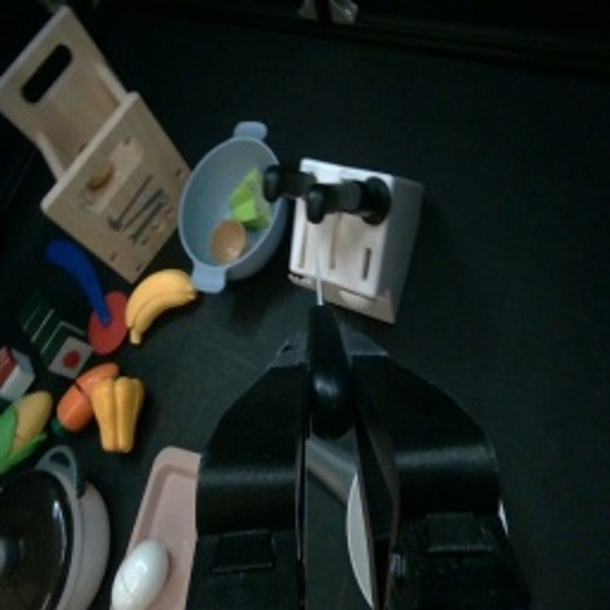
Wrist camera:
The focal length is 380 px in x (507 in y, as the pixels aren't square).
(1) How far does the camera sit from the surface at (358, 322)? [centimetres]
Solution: Around 37.6 cm.
